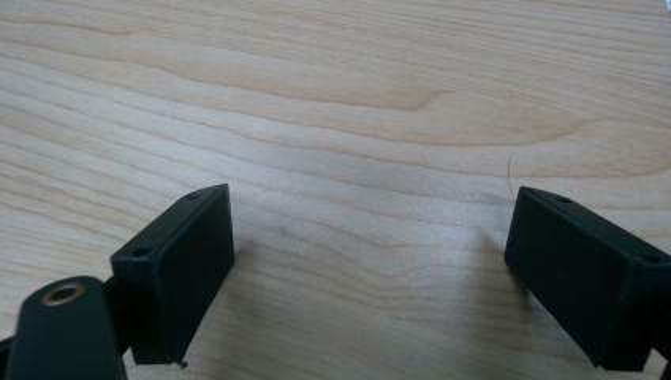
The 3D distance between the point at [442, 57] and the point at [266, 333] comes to 12.1 cm.
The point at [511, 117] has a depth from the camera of 12.5 cm.
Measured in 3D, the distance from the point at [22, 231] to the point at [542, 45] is 20.1 cm.
